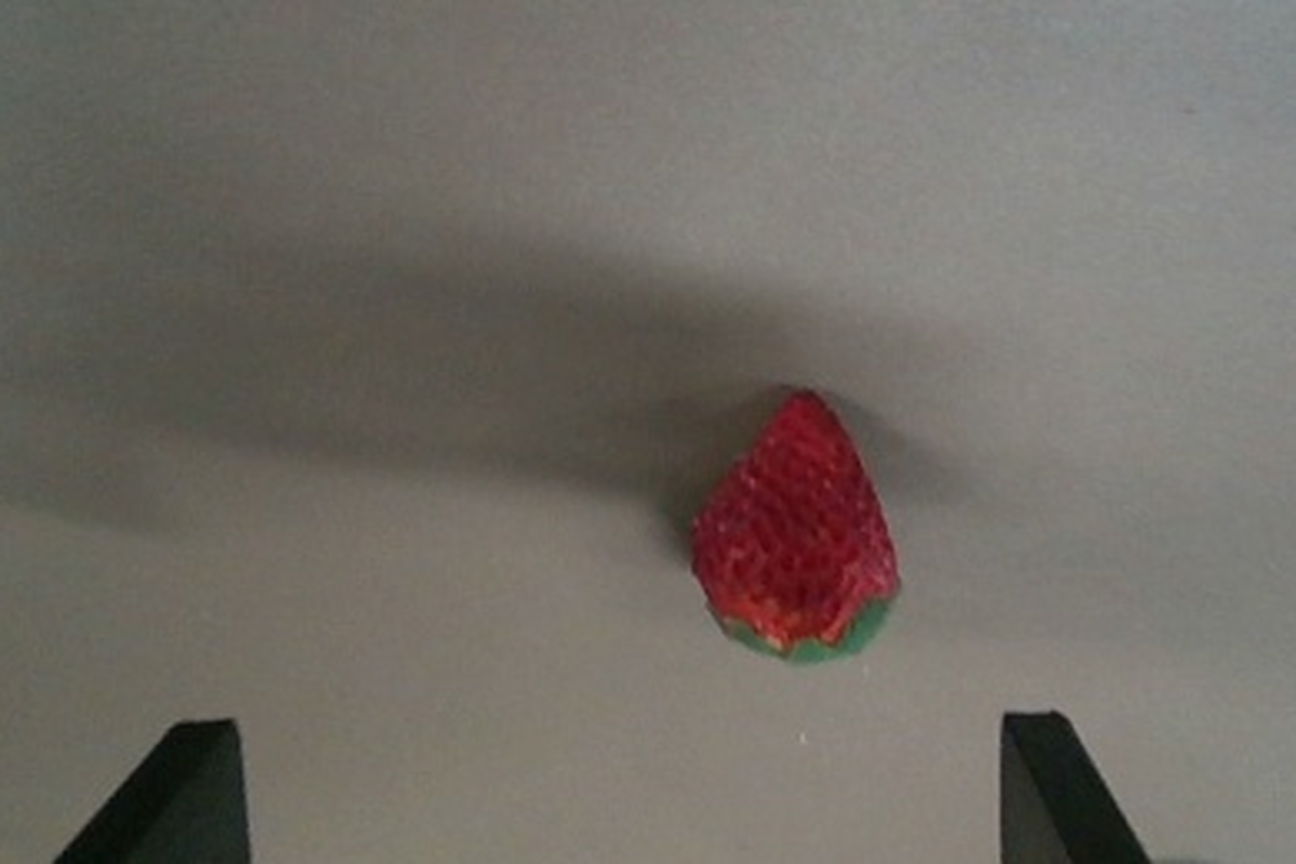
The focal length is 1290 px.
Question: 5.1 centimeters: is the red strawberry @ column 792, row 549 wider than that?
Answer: no

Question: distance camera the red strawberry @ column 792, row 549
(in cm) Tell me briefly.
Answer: Roughly 18.7 centimeters.

